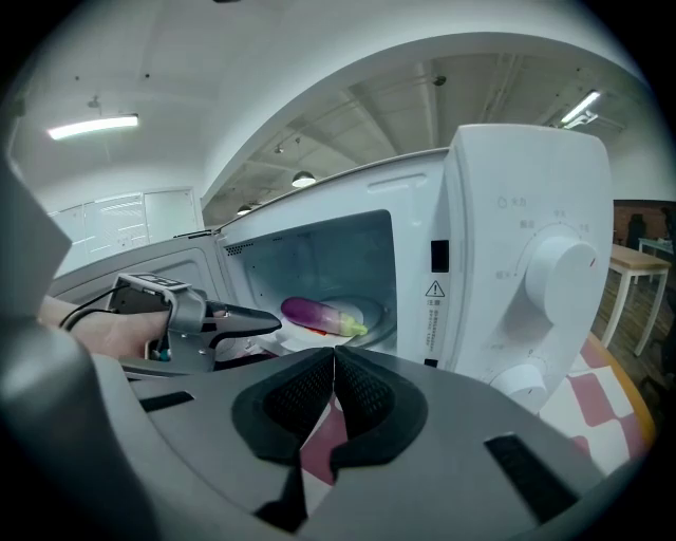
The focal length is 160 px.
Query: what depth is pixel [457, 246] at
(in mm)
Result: Pixel [457, 246] sits about 79 mm away.
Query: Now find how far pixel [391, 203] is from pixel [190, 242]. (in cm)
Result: Straight line: 29.7 cm.
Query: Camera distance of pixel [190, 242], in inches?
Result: Somewhere near 8.1 in.
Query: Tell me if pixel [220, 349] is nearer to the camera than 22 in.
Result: Yes.
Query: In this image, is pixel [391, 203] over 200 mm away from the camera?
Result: No.
